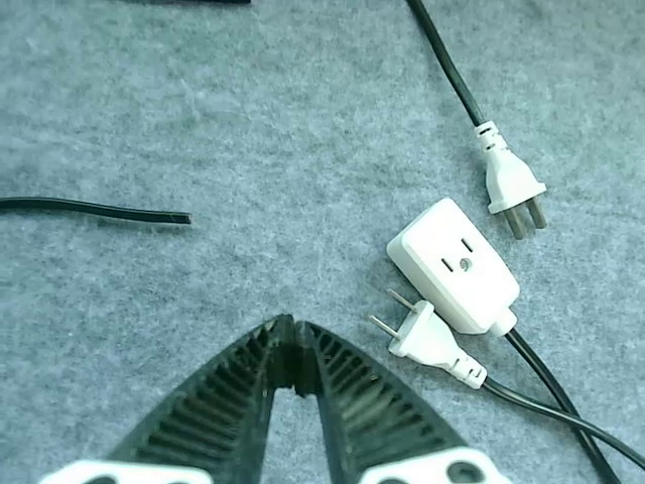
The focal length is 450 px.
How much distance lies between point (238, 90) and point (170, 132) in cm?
3.4

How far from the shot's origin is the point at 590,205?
0.717ft

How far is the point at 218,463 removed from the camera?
77mm

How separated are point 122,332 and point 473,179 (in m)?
0.159

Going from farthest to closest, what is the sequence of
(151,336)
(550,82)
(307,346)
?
(550,82) > (151,336) > (307,346)

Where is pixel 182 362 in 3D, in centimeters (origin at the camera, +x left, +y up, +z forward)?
(5.5, -4.4, 16.6)

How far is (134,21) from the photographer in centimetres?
19.4

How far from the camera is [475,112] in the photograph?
0.204m

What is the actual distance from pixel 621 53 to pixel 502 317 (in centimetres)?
17.3

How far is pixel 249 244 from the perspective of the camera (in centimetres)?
18.0

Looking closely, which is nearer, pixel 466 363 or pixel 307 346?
pixel 307 346

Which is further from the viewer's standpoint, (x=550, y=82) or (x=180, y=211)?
(x=550, y=82)

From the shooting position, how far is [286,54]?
205mm

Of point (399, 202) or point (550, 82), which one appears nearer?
point (399, 202)

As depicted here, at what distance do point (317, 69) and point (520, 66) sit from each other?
0.343 feet

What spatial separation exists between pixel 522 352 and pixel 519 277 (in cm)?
3.4

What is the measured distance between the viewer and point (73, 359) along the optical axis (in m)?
0.160

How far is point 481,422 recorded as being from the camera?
0.601 feet

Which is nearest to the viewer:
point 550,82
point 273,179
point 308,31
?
point 273,179

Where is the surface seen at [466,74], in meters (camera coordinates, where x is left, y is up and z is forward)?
(-0.064, 0.082, 0.222)

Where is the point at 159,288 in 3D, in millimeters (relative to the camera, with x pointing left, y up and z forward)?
(65, -17, 170)

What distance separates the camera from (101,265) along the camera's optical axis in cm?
16.8

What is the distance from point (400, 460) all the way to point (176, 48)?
18.5 cm
